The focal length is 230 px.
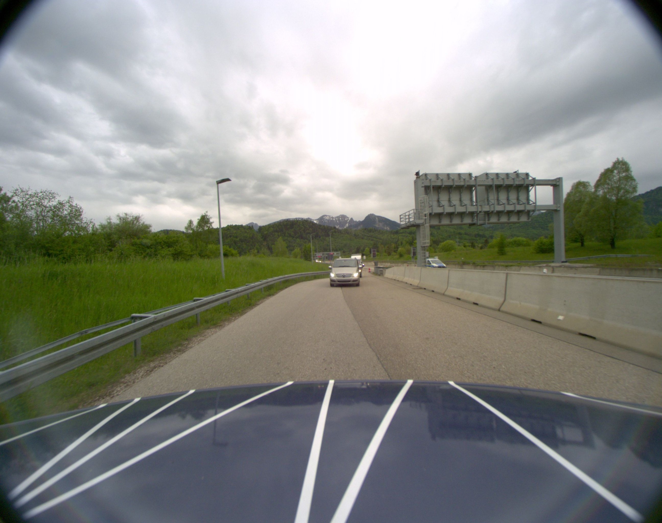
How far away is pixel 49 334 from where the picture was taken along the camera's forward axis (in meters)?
4.03

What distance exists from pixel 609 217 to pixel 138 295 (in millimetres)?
63046

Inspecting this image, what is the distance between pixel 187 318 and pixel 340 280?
9889 millimetres

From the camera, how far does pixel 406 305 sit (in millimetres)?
8653

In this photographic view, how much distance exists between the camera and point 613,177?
3759 cm

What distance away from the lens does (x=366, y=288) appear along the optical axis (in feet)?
46.0

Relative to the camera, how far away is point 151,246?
17.2 metres

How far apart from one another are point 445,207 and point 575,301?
18316 mm

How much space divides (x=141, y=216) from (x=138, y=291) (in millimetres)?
15629

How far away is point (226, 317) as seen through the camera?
749 cm

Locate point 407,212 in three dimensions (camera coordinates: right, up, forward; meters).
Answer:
(6.80, 4.68, 21.01)

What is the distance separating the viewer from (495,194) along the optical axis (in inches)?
865

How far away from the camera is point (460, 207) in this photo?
21559 millimetres

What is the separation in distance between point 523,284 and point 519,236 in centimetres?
8283

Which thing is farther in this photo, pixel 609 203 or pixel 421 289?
pixel 609 203

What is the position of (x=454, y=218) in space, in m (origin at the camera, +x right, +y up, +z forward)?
(11.67, 4.34, 22.17)

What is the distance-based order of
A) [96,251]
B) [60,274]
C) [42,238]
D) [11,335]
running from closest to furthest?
1. [11,335]
2. [60,274]
3. [42,238]
4. [96,251]

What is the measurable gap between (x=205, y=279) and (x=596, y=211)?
191ft

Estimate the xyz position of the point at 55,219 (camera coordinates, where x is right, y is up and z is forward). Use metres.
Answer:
(-15.30, 2.46, 12.83)

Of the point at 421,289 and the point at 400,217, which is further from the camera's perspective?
the point at 400,217

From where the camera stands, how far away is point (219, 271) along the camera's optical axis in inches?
597

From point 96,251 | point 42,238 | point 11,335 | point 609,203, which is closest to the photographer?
point 11,335

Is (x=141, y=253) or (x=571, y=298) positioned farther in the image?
(x=141, y=253)
